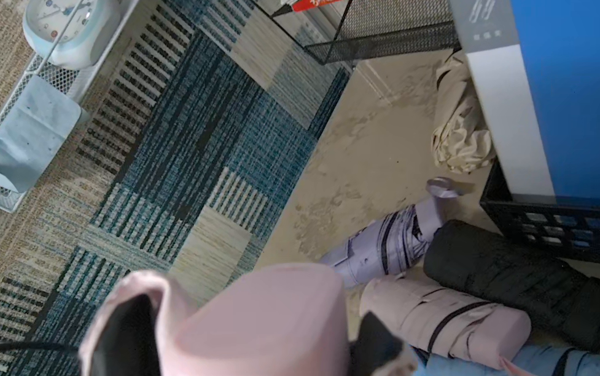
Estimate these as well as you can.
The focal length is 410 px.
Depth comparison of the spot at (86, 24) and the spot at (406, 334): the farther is the spot at (86, 24).
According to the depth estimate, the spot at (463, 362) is 347 millimetres from the camera.
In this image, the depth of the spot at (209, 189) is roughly 702 millimetres.
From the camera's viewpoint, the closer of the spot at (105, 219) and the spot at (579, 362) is the spot at (579, 362).
